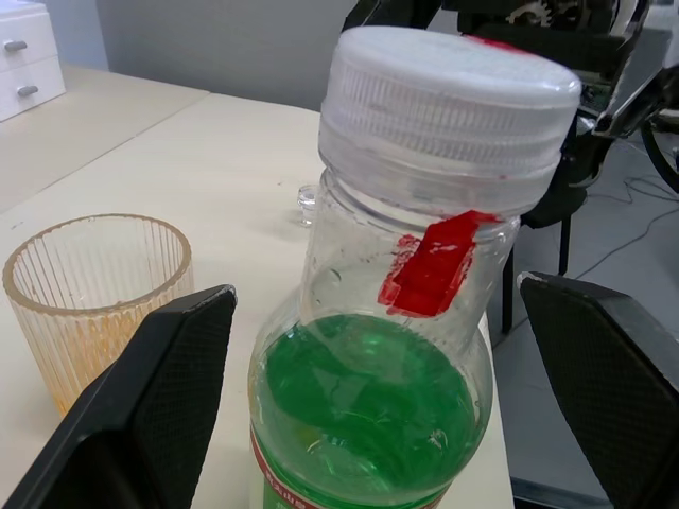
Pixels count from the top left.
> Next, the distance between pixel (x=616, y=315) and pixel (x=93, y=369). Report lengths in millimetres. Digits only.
172
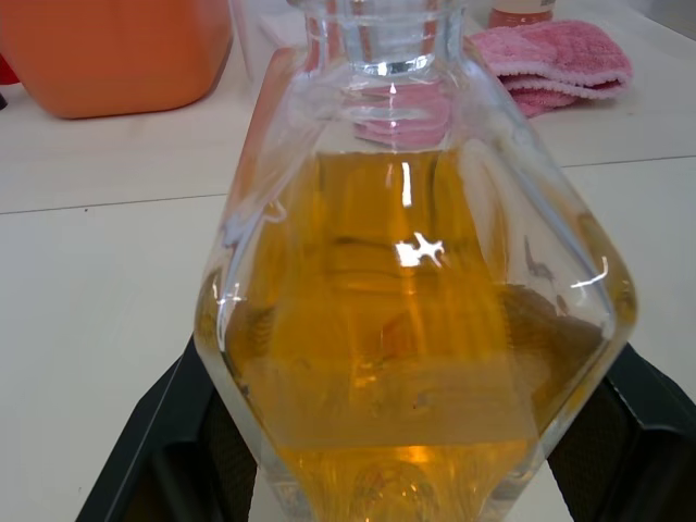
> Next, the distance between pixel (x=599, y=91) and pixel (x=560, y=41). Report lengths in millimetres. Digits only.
48
